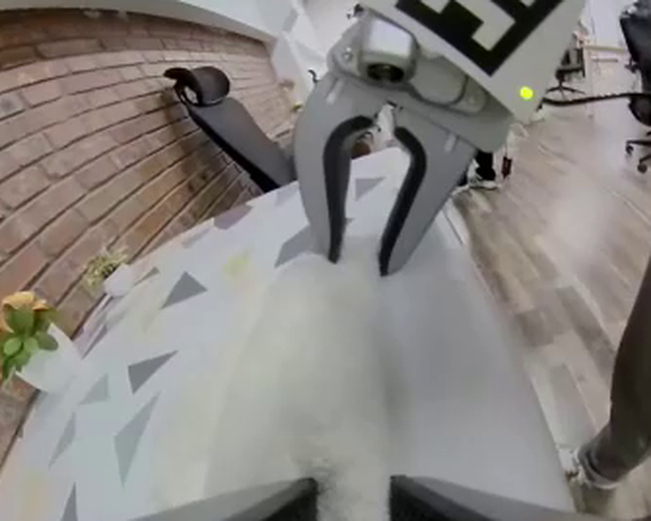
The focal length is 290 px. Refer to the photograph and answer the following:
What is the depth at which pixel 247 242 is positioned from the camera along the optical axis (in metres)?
0.372

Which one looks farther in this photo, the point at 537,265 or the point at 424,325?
the point at 537,265

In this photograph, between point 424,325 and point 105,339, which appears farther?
point 105,339

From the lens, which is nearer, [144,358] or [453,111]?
[453,111]

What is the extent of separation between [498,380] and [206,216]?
976mm

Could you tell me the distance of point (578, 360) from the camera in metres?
0.686

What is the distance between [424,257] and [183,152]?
96.7 cm

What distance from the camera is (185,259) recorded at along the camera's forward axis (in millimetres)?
435

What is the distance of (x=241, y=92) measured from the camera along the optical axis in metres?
1.542

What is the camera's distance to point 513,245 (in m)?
1.223

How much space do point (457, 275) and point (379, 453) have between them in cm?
12.2

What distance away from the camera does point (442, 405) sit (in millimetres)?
112

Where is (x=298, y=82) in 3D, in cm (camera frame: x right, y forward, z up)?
(-22.2, 229.2, 143.8)

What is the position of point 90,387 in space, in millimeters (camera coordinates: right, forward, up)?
(-277, 265, -130)

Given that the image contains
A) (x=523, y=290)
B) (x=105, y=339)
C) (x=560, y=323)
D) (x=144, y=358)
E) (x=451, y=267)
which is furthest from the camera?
(x=523, y=290)

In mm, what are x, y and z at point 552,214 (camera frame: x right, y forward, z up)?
(1142, 1290, 293)

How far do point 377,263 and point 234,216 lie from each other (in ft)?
1.142

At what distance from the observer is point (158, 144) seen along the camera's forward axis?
82.3 cm

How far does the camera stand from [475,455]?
8.8 centimetres

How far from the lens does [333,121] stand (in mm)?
163

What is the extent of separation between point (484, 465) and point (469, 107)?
0.166 meters

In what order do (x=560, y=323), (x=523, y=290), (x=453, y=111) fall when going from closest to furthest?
(x=453, y=111), (x=560, y=323), (x=523, y=290)

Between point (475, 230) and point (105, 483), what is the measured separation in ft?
5.289
